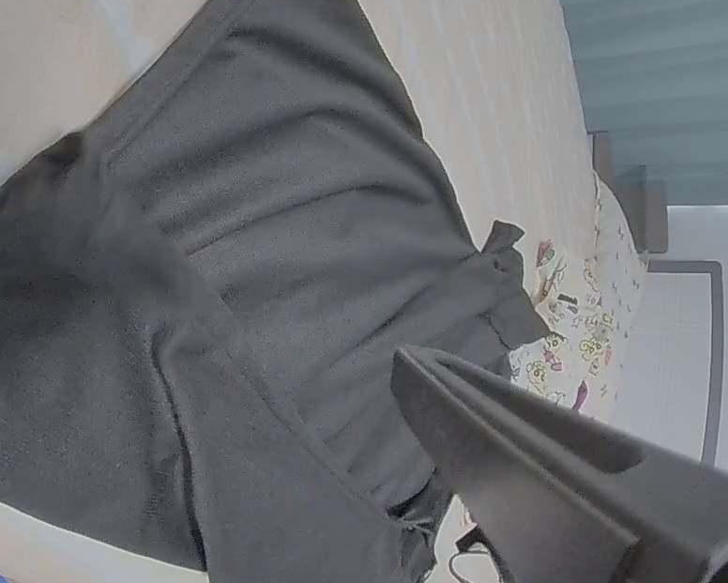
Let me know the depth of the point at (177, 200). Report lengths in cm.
Approximately 18.5 centimeters.
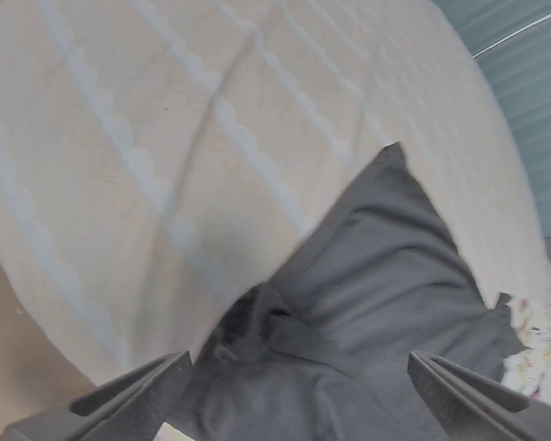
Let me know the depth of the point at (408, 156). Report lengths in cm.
Approximately 26.8 centimeters.
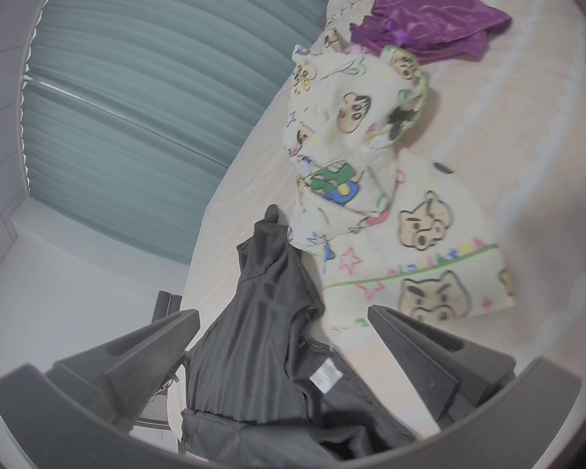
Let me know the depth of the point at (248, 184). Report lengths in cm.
Approximately 58.5 centimeters.
